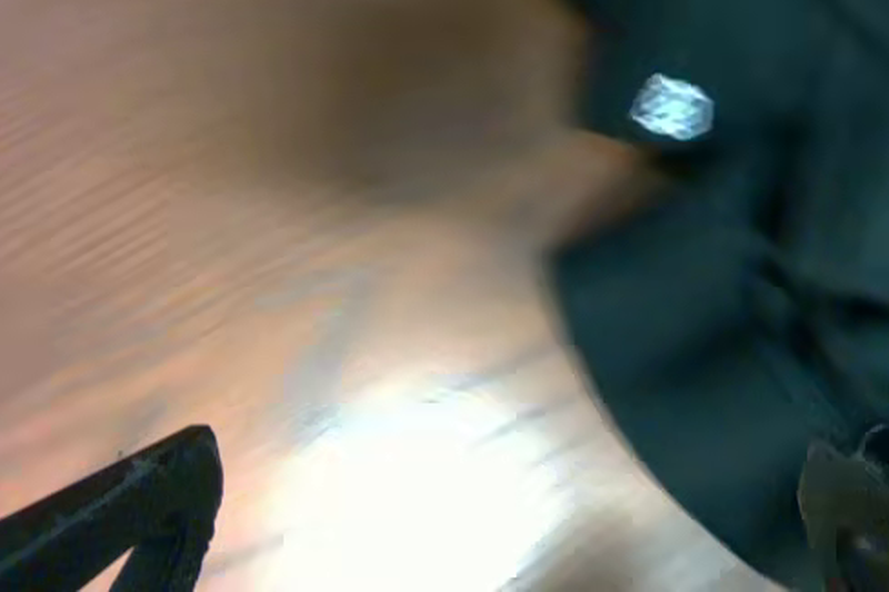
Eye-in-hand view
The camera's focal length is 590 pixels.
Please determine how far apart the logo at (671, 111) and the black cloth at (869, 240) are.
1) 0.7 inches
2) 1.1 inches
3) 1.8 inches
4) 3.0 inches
4

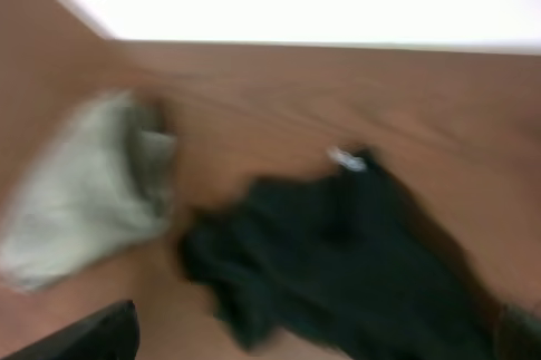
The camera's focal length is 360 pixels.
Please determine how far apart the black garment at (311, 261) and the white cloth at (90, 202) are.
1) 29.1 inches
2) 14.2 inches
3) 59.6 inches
2

